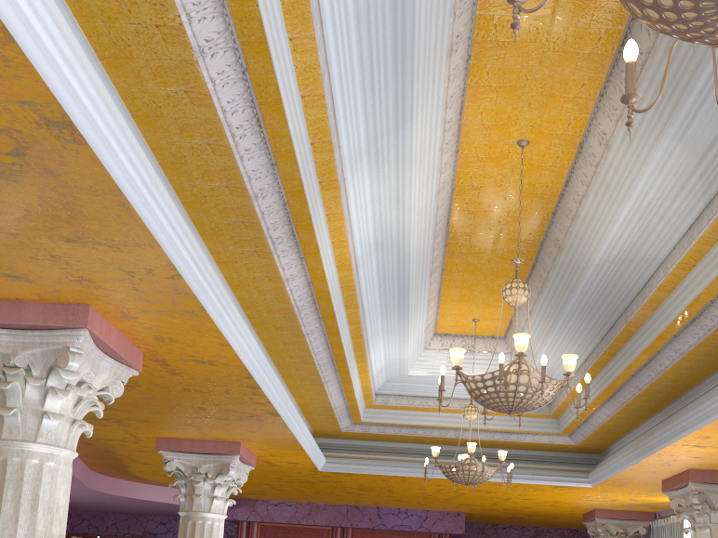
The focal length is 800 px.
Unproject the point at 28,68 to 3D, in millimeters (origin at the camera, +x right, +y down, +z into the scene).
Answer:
(-1119, -650, 3004)

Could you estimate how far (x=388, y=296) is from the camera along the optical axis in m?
8.08

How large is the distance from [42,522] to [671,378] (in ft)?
19.2

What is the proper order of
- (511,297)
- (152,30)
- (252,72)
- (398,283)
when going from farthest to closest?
1. (398,283)
2. (511,297)
3. (252,72)
4. (152,30)

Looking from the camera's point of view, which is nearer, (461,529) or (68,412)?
(68,412)

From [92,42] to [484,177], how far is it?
3.77 m

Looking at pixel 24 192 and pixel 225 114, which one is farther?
pixel 225 114

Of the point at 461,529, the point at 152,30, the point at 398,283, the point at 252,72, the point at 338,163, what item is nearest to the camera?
the point at 152,30

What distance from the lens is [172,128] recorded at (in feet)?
14.3

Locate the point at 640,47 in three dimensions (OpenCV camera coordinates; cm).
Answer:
(165, -125, 511)

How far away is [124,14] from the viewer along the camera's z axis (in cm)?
361

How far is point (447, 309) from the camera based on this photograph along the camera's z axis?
9.74 metres

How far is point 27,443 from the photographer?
5150 millimetres

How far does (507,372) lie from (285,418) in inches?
136

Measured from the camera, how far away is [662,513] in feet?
43.1

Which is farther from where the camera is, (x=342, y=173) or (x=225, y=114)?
(x=342, y=173)

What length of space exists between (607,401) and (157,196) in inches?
258

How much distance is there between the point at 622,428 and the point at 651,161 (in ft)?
17.5

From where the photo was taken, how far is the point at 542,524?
55.7ft

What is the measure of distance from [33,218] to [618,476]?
326 inches

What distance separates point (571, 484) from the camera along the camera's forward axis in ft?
36.6

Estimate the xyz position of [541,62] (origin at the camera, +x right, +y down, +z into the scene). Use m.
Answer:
(1.17, -1.26, 5.53)

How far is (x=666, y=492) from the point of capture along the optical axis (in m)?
10.00
